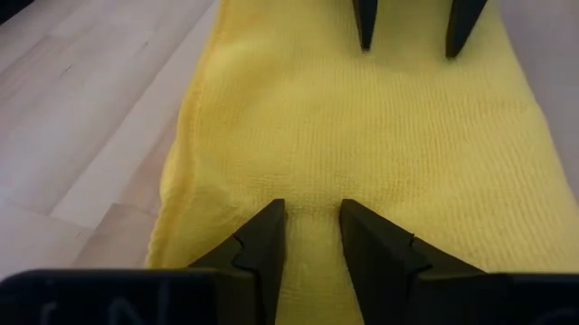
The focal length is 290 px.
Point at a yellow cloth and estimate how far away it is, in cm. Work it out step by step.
Location: (393, 127)
Opposite edges: (166, 162), (558, 162)
Apparent size = 558 - 166 = 392 px
Physical size: about 16.3 cm
Distance = focal length * physical size / apparent size = 290 * 16.3 / 392 = 12.1 cm
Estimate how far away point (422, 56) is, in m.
0.153
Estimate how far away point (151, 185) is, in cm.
12.4
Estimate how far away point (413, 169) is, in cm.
11.9
